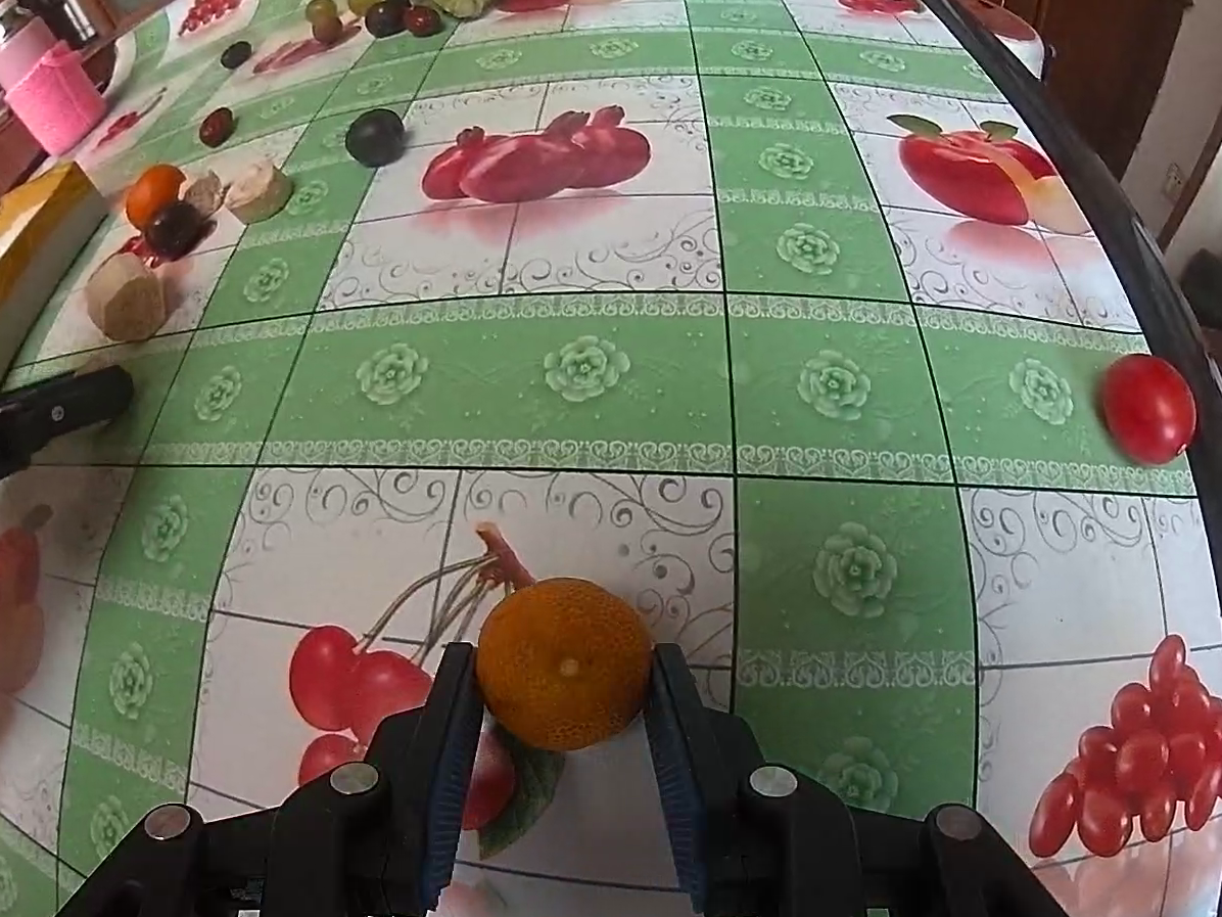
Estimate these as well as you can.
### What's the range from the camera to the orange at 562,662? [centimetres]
10.3 cm

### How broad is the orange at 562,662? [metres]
0.030 m

